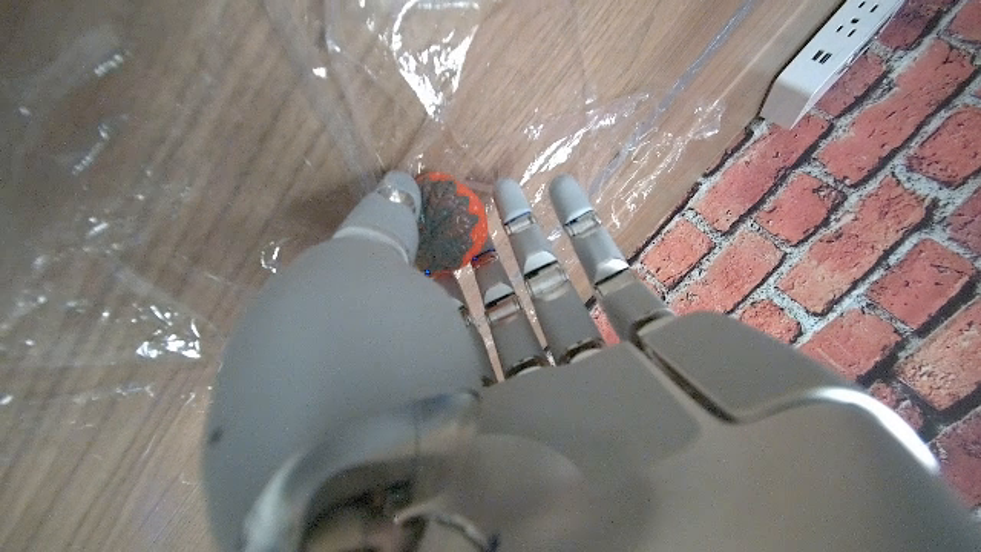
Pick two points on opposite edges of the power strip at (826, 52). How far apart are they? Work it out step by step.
True size ≈ 4.5 cm
Opposite edges: (811, 39), (842, 66)
Size in pixels = sqrt((842 - 811)^2 + (66 - 39)^2) = 41 px
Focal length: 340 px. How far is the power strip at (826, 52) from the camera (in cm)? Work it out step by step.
Distance = focal length * true size / size in pixels = 340 * 4.5 / 41 = 37.3 cm
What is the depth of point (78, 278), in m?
0.100
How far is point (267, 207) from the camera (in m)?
0.123
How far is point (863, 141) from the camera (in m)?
0.433
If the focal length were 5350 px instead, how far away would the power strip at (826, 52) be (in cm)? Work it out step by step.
Distance = focal length * true size / size in pixels = 5350 * 4.5 / 41 = 587.2 cm
